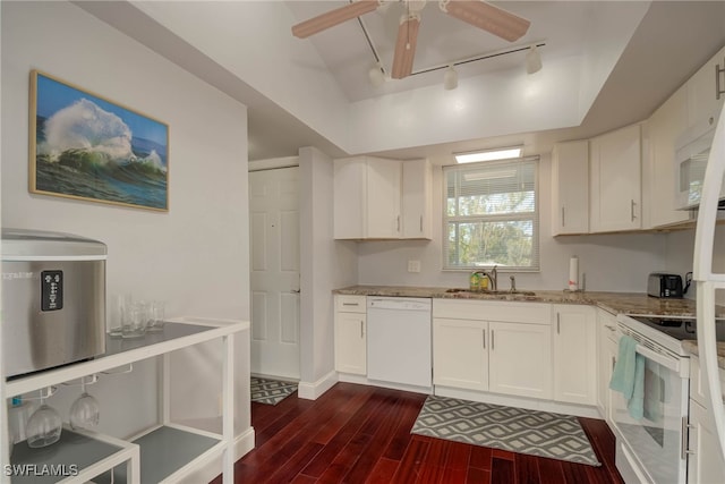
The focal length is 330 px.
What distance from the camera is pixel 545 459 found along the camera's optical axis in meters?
2.01

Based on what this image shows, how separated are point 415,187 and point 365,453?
2321 millimetres

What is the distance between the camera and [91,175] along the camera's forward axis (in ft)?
4.27

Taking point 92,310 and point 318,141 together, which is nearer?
point 92,310

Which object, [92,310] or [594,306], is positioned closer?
[92,310]

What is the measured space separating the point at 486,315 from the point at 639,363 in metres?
1.16

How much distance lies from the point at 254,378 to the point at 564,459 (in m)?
2.72

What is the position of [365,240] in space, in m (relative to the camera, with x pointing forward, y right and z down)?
(3.70, 0.03, -0.01)

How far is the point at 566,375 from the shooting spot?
252cm

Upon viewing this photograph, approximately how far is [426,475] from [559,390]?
1355mm

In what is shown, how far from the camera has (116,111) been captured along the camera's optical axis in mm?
1395

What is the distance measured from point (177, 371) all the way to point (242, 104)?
64.0 inches

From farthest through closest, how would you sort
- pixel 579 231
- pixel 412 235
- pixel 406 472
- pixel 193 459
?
pixel 412 235, pixel 579 231, pixel 406 472, pixel 193 459

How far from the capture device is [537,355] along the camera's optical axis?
260 centimetres

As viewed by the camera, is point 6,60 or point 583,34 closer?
point 6,60

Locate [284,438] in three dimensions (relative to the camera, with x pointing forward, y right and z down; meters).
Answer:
(2.25, -0.54, 1.35)

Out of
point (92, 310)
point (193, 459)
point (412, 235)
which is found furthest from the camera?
point (412, 235)

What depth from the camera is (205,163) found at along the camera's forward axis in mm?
1857

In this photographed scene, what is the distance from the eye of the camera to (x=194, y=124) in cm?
179

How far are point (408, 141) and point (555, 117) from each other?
114 centimetres

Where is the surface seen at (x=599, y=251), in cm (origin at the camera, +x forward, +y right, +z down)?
(295, 215, 8)

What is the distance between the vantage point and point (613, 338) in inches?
82.0

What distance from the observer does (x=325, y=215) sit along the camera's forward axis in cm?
315
